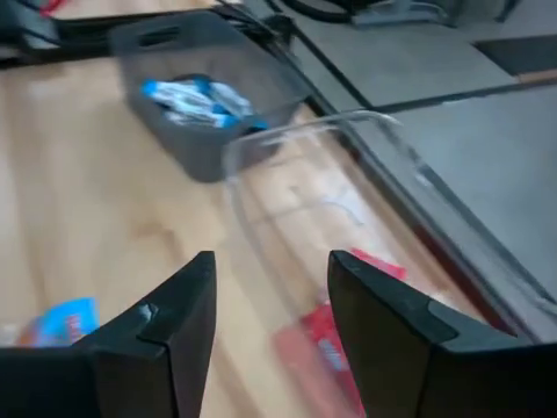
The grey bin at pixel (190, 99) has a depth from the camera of 43.6 centimeters.
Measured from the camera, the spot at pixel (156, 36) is 43.2 centimeters away.
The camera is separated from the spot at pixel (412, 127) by 200.8 centimeters.
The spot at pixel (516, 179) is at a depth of 189.1 centimeters.
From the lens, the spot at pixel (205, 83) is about 47.1 centimeters away.
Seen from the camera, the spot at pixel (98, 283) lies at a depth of 30.0 centimeters.
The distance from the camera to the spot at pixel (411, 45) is 257.0 centimeters.
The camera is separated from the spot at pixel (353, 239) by 38.4 centimeters.
